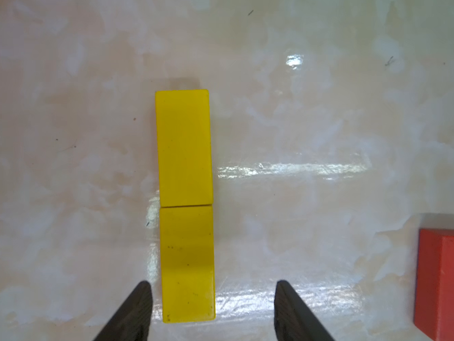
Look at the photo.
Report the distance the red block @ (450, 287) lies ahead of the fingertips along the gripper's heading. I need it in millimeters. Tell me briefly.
Approx. 26 millimetres.

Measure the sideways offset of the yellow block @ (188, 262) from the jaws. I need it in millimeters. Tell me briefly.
Just about 15 millimetres to the left.

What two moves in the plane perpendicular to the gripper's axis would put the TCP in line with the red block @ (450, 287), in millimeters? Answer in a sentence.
You'd move 138 millimetres to the right and 33 millimetres down.

